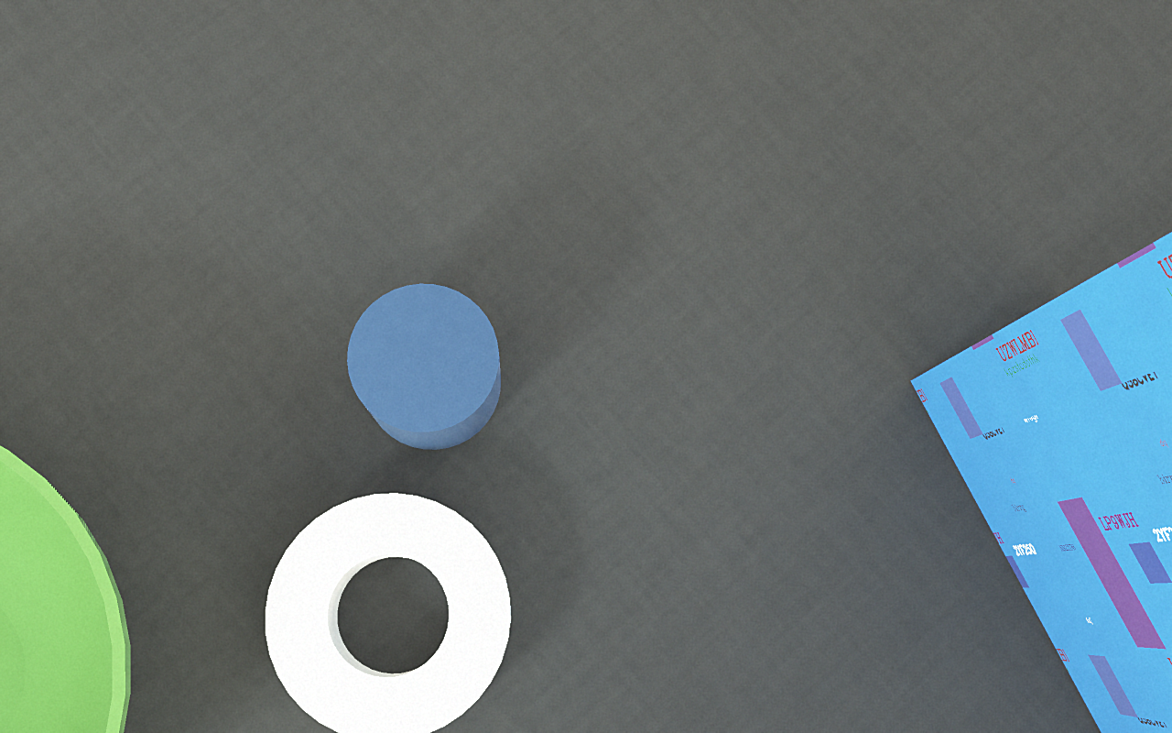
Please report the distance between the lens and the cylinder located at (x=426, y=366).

33.9 cm.

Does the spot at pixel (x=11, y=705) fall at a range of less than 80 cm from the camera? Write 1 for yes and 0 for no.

1

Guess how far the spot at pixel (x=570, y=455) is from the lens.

37.6 cm.

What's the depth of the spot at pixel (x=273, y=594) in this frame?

34.6 cm.

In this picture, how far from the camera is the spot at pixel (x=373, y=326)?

34.0 cm.

